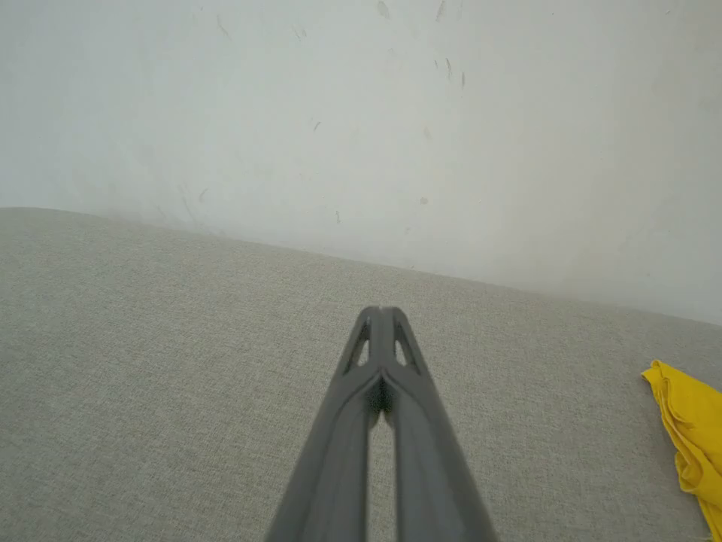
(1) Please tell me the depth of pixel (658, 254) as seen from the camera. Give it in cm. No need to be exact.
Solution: roughly 46 cm
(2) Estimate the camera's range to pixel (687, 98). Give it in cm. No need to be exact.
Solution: roughly 36 cm
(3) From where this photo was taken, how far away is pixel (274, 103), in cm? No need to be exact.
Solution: roughly 49 cm
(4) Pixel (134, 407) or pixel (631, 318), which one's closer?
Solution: pixel (134, 407)
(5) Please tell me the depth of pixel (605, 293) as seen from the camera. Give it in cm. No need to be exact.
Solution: roughly 51 cm
